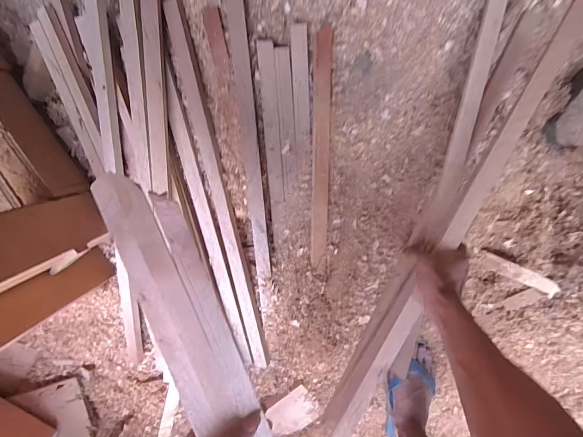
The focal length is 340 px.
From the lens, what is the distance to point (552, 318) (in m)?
0.644

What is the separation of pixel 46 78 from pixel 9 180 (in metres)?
0.200

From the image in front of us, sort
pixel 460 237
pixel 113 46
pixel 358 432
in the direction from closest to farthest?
pixel 460 237, pixel 113 46, pixel 358 432

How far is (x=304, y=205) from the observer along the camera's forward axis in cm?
59.5

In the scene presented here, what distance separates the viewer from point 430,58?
1.765 ft

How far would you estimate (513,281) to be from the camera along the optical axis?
2.095 ft

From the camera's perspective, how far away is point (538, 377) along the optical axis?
27.44 inches

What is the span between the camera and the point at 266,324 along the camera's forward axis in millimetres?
632

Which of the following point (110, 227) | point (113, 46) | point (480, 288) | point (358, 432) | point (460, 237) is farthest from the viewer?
point (358, 432)

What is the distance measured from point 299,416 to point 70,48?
0.817 metres

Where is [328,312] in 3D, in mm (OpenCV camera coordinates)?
(70, 177, 642)

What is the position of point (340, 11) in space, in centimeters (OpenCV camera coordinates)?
(7.5, -31.7, 51.9)

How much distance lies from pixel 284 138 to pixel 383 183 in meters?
0.186

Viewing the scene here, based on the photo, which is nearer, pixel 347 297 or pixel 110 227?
pixel 110 227

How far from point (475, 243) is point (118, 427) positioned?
851 millimetres

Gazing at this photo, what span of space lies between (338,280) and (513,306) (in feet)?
1.126

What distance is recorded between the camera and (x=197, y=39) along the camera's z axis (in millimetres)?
541

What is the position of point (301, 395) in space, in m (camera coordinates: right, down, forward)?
(0.020, 0.364, 0.695)

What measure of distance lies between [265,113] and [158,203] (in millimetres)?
273

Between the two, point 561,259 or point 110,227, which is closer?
point 110,227

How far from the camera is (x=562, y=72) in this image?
28.83 inches

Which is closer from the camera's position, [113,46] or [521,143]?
[113,46]

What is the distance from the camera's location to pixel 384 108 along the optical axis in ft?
1.823
